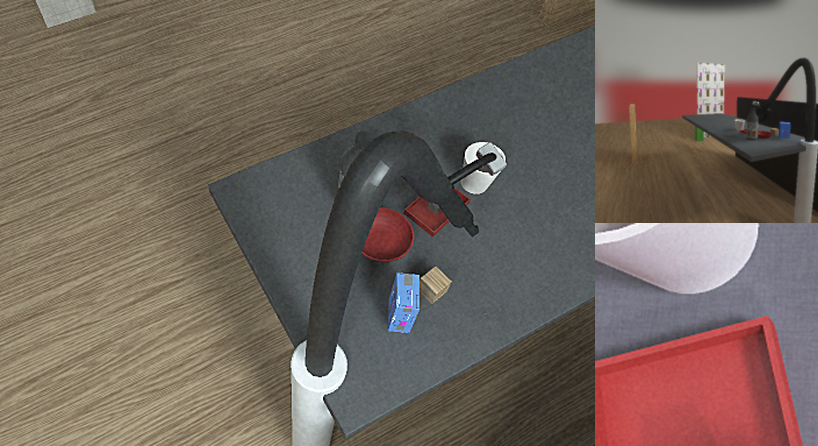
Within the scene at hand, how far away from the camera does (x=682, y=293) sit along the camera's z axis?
0.725 feet

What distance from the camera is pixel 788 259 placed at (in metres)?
0.213

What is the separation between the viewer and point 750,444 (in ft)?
0.653

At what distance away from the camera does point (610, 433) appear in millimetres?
214

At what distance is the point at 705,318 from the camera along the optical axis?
217 mm

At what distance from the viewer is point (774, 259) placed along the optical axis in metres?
0.215

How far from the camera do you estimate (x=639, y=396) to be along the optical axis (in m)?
0.214
